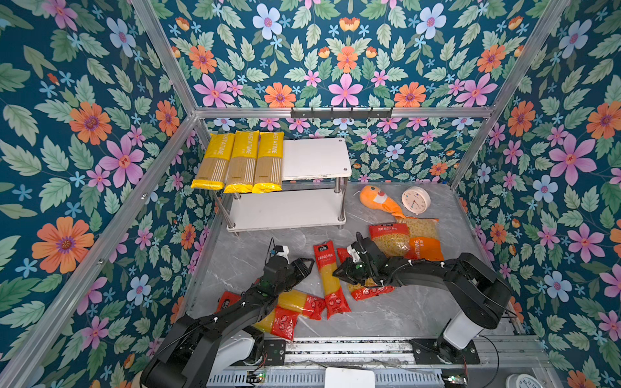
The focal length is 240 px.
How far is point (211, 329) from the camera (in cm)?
45.5
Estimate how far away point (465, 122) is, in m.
0.999
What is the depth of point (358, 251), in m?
0.729
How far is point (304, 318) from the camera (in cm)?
81.9
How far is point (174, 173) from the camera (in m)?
0.881
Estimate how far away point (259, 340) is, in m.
0.666
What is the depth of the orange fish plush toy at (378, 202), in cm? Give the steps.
Actual size ~ 19.9 cm
Edges: (360, 189), (397, 215)
Apparent size = sqrt((397 - 360)**2 + (215 - 189)**2) = 45 px
Distance from the camera = focal length * actual size / apparent size = 240 * 19.9 / 45 = 106.1 cm
